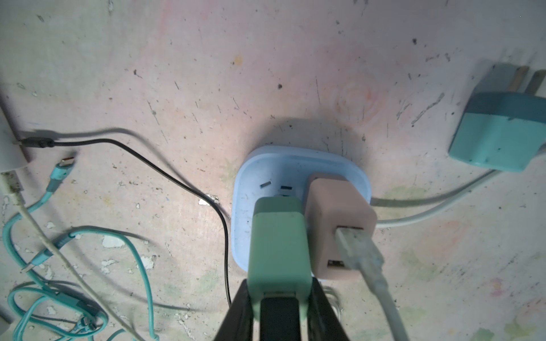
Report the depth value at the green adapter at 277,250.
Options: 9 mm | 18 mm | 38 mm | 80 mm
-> 80 mm
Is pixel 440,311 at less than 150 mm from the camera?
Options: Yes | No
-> No
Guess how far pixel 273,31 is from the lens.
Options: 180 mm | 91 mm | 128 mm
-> 128 mm
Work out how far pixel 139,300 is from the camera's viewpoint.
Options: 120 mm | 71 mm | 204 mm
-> 204 mm
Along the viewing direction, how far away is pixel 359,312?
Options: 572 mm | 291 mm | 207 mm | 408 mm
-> 207 mm
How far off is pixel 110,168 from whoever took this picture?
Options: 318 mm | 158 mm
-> 158 mm
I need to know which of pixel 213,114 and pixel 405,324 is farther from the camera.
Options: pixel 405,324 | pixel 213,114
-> pixel 405,324
